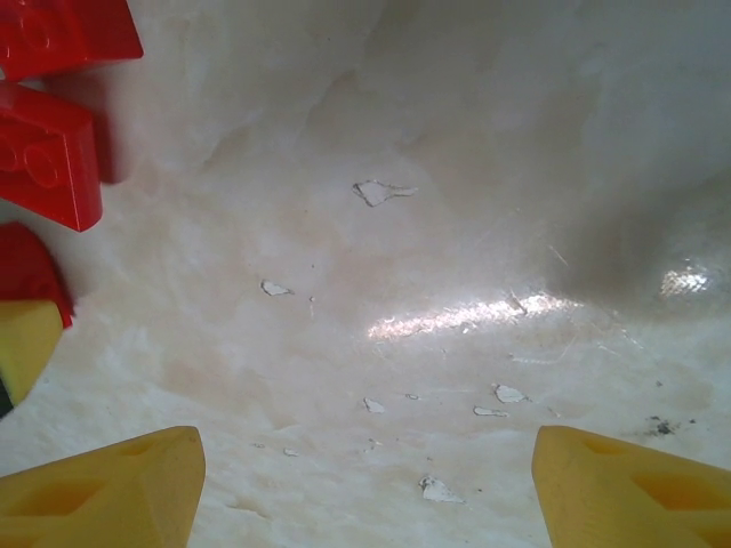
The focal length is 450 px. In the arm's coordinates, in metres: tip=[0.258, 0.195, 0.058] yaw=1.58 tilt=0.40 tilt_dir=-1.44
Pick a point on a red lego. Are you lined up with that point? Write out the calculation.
Red lego: pixel (49, 171)
Where the gripper would land: (433, 322)
Error right in the picture ~ -0.114 m
Error up in the picture ~ 0.040 m
Picture right, in the arm's axes = (cos(yaw), sin(yaw)) = (cos(1.58), sin(1.58)) = (-0.009, 1.000)
Picture up, in the arm's axes = (-sin(yaw), cos(yaw)) = (-1.000, -0.009)
Move = error right * picture right + error up * picture up = -0.114 * (-0.009, 1.000) + 0.040 * (-1.000, -0.009) = (-0.039, -0.114) m
Goal = tip + move = (0.258, 0.195) + (-0.039, -0.114) = (0.219, 0.081) m
Distance to move = sqrt((-0.039)**2 + (-0.114)**2) = 0.120 m
Lined up (within 0.02 m)? 0.120 >= 0.02, so no
